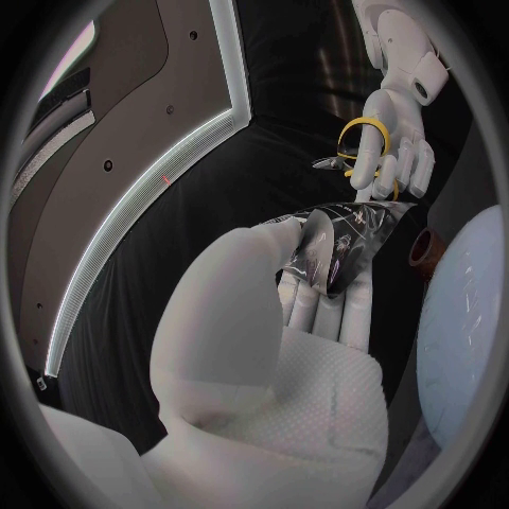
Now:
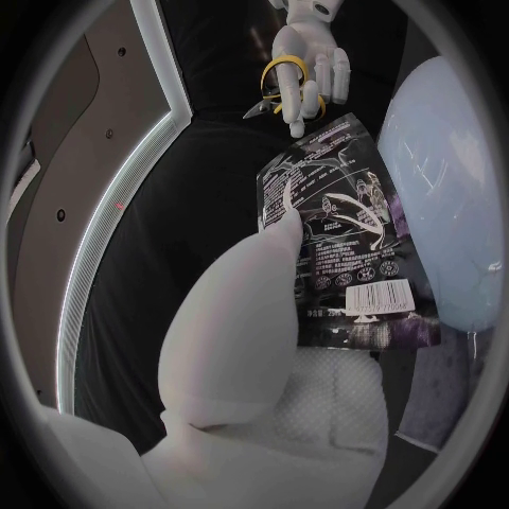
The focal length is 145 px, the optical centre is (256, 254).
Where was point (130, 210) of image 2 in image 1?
[175, 187]
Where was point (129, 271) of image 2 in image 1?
[160, 244]
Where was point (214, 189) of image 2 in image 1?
[259, 199]
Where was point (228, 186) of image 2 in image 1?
[273, 201]
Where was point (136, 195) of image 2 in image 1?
[183, 175]
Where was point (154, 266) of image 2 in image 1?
[185, 249]
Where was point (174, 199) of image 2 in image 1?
[218, 194]
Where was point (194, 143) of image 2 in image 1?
[248, 147]
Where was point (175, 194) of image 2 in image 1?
[220, 190]
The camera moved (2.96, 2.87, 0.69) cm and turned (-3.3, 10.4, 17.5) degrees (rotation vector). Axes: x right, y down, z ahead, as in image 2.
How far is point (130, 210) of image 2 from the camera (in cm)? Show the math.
Same point in image 1: (175, 187)
Lens distortion: too large to triangulate
Depth by eye ~ 90.2 cm
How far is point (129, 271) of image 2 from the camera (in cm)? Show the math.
Same point in image 1: (160, 244)
Lens distortion: too large to triangulate
Depth by eye ~ 71.9 cm
